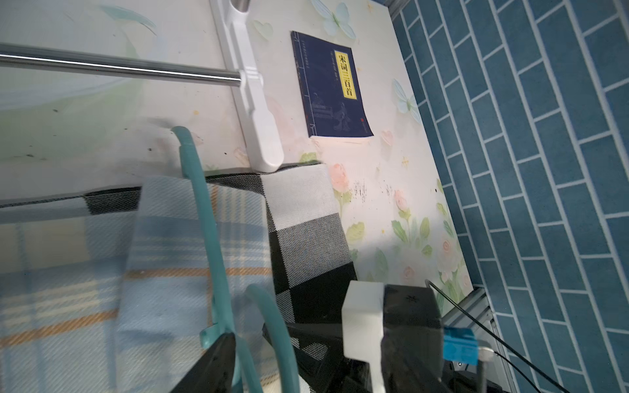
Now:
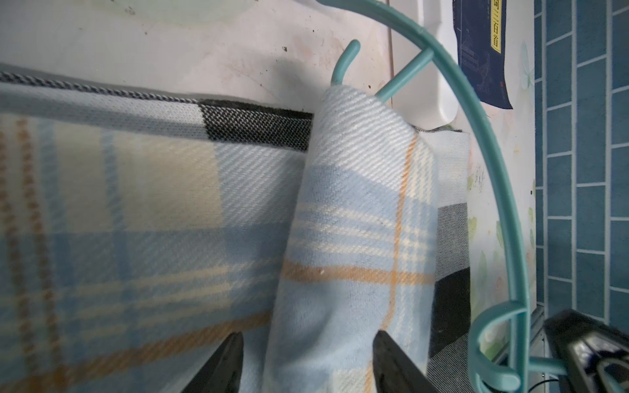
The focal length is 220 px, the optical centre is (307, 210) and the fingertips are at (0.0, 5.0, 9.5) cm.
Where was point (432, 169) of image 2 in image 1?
[246, 201]
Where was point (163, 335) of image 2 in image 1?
[54, 321]
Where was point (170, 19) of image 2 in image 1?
[68, 155]
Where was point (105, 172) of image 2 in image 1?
[18, 242]
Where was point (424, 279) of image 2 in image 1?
[246, 271]
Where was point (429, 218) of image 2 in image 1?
[246, 232]
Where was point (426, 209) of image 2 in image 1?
[241, 226]
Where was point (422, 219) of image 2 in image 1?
[237, 233]
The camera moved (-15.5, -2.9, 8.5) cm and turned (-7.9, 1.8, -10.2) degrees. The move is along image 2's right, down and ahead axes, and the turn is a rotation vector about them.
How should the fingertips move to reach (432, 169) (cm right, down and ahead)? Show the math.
In image 1: (246, 201)
Lens distortion: small
Corrected for the turn = (246, 201) rotated by (7.9, -1.8, 10.2) degrees = (243, 158)
Disparity in x = 243 − 432 = -189 px
Pixels from centre = 243 − 307 = -64 px
Depth = (focal length × move right − pixels from centre × move ahead) ÷ disparity = (220 × (-15.5) − (-64) × 8.5) ÷ (-189) = (-3410 − (-544)) ÷ (-189) = -2866 ÷ (-189) = 15.2 cm
Right of the camera ≈ 8.6 cm
Down from the camera ≈ -2.6 cm
From the fingertips = (right, down, depth) − fingertips = (8.6, -2.6, 15.2) − (0.0, 5.0, 9.5) = (8.6, -7.6, 5.7) cm
If I closed now, would that point be between the fingertips? no
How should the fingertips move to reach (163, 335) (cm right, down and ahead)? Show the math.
In image 1: (54, 321)
Lens distortion: small
Corrected for the turn = (54, 321) rotated by (7.9, -1.8, 10.2) degrees = (36, 243)
Disparity in x = 36 − 163 = -127 px
Pixels from centre = 36 − 307 = -271 px
Depth = (focal length × move right − pixels from centre × move ahead) ÷ disparity = (220 × (-15.5) − (-271) × 8.5) ÷ (-127) = (-3410 − (-2303.5)) ÷ (-127) = -1106.5 ÷ (-127) = 8.7 cm
Right of the camera ≈ -5.7 cm
Down from the camera ≈ 4.6 cm
From the fingertips = (right, down, depth) − fingertips = (-5.7, 4.6, 8.7) − (0.0, 5.0, 9.5) = (-5.7, -0.4, -0.8) cm
If I closed now, would that point be between the fingertips? no
